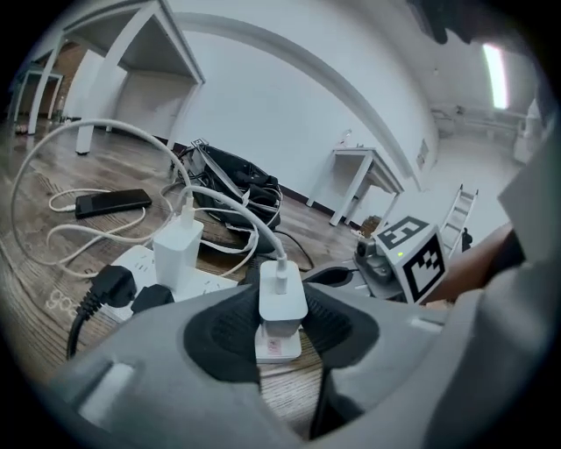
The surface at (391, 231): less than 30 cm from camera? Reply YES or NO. YES
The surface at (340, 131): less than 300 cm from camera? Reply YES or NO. YES
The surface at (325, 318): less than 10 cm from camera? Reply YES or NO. YES
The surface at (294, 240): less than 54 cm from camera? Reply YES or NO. YES
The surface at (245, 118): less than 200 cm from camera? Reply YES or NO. YES
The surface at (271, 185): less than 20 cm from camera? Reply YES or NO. NO
